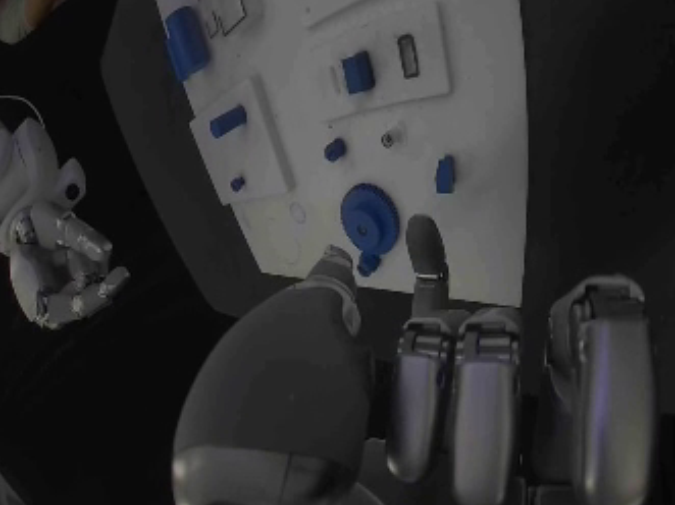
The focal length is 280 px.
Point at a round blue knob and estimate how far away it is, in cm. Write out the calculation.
Pixel: (368, 222)
Edges: (348, 235), (399, 214)
Size in pixels = √((399 - 348)² + (235 - 214)²) = 55 px
Physical size ≈ 5.2 cm
Distance = focal length × physical size / size in pixels = 280 × 5.2 / 55 = 26.5 cm
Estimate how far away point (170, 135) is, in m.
0.360
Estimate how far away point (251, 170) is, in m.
0.290
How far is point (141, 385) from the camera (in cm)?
101.2
